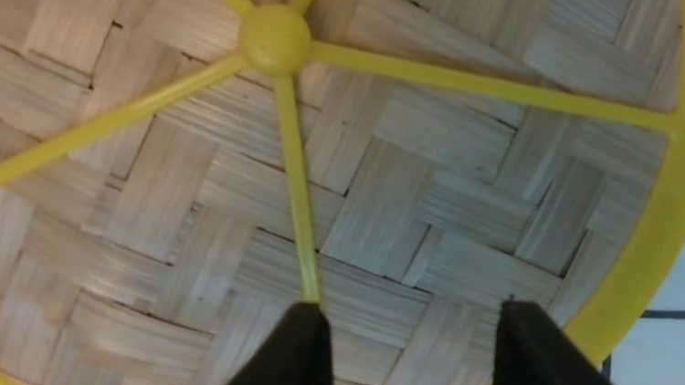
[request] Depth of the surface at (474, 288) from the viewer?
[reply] 0.191 m
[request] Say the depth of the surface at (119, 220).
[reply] 0.181 m
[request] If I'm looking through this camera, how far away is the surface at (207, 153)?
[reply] 0.177 m
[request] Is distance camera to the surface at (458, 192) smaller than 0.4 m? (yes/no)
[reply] yes
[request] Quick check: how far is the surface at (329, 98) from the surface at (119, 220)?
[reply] 0.052 m
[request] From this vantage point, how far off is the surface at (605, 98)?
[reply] 0.187 m
